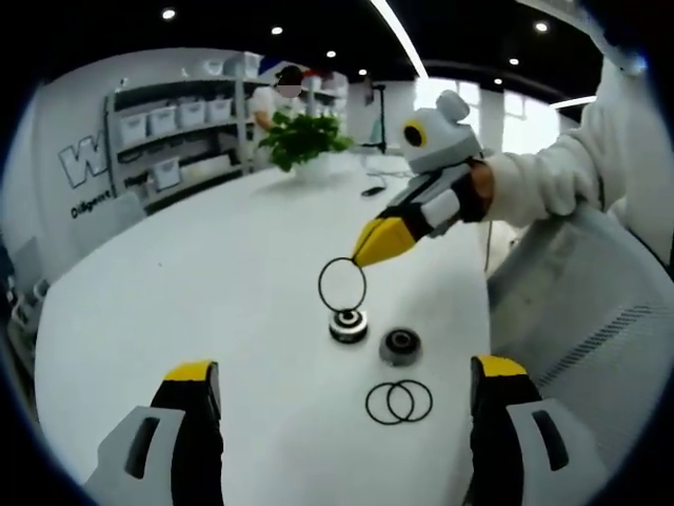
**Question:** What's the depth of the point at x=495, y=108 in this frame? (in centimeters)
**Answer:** 319.2

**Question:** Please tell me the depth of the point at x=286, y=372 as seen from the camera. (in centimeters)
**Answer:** 19.6

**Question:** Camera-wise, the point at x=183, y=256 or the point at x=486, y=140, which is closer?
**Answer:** point at x=183, y=256

